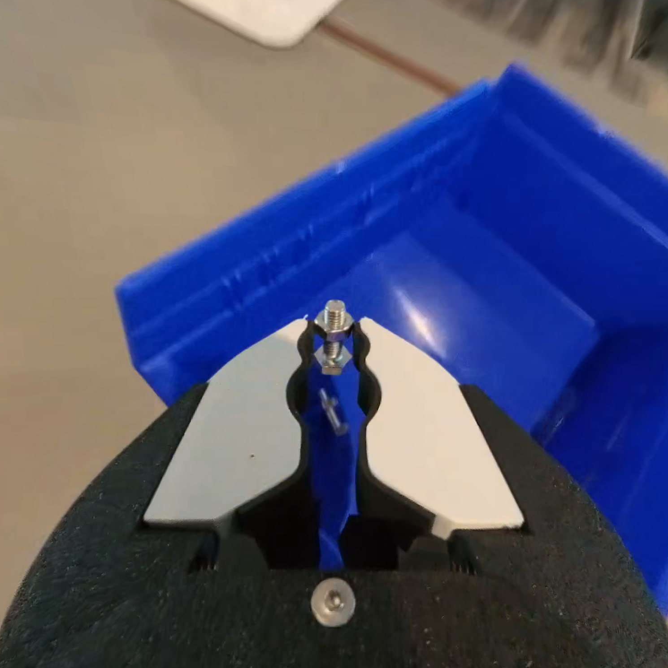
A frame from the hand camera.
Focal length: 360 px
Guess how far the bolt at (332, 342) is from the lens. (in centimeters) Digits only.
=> 13.6
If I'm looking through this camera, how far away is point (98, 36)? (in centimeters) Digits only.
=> 33.7
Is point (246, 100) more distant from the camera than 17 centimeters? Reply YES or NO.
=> YES
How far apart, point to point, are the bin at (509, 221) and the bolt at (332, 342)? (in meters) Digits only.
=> 0.237
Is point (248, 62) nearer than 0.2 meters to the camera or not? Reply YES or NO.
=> NO
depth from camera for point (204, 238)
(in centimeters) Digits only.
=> 14.8
